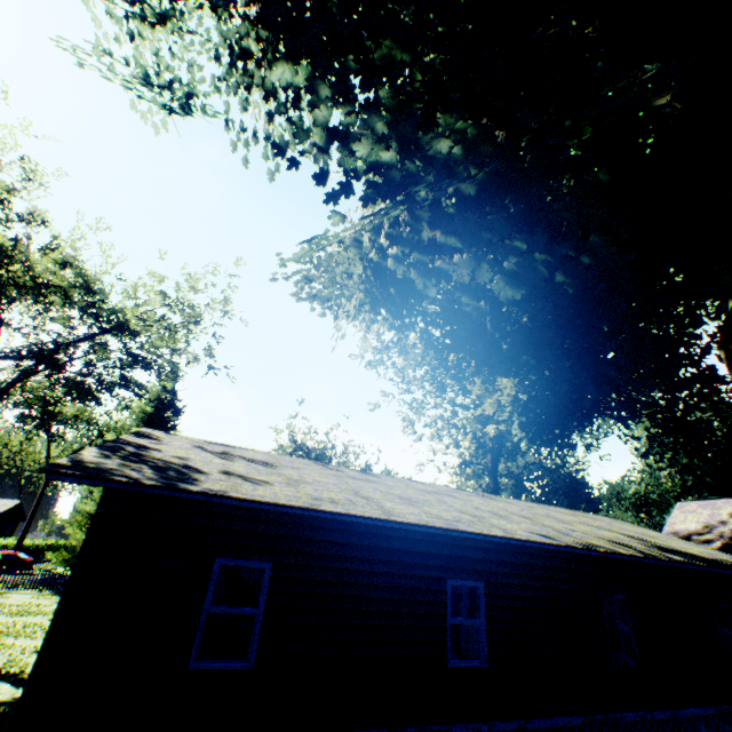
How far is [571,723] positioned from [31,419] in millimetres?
48683

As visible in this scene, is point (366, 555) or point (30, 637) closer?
point (366, 555)

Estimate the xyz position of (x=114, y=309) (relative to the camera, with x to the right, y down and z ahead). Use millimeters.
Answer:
(-13622, -3072, 19859)

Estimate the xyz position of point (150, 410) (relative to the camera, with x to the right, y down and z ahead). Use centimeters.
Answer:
(-1654, 338, 2808)

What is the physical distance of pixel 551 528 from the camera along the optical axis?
33.6 feet

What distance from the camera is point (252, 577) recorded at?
1523 centimetres

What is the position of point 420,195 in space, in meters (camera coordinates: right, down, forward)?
(0.79, -2.50, 5.34)

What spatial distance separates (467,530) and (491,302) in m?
5.25

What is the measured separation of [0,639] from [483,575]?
17411 millimetres

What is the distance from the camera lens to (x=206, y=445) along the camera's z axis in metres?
10.9

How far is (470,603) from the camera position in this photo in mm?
11250

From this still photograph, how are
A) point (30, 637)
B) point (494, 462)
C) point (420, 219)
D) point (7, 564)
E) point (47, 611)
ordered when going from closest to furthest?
point (420, 219) < point (30, 637) < point (47, 611) < point (494, 462) < point (7, 564)

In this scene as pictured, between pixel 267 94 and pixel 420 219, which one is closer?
pixel 420 219

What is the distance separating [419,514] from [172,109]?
37.1ft

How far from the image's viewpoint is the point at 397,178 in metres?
5.16

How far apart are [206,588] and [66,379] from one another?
17.5 m

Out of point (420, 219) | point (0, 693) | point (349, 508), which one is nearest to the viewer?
point (420, 219)

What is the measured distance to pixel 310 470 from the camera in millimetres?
10688

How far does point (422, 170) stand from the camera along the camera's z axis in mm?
3855

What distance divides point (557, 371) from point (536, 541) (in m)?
4.85

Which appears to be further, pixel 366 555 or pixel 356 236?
pixel 356 236

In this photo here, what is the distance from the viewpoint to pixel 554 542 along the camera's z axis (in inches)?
326

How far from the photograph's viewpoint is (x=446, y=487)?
48.0ft
